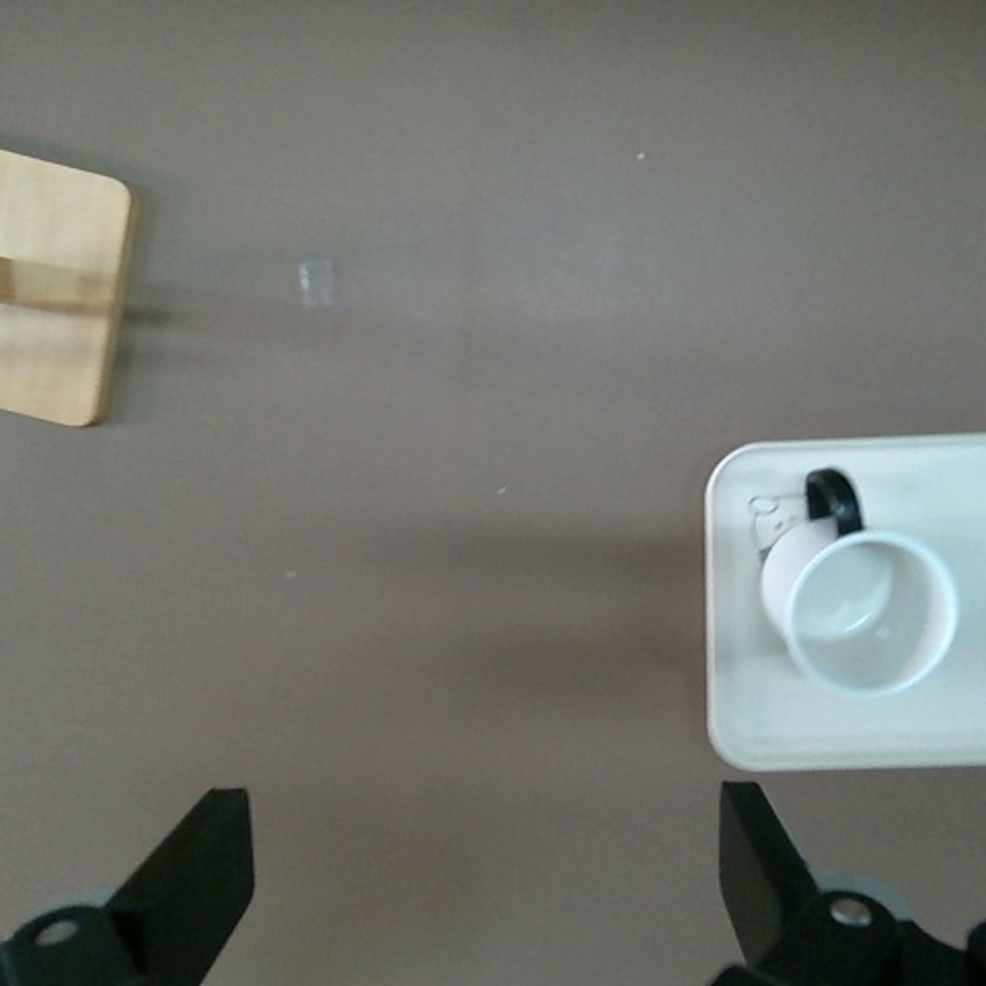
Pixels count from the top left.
[INFO] end effector tip to the white mug distance (cm): 41.3
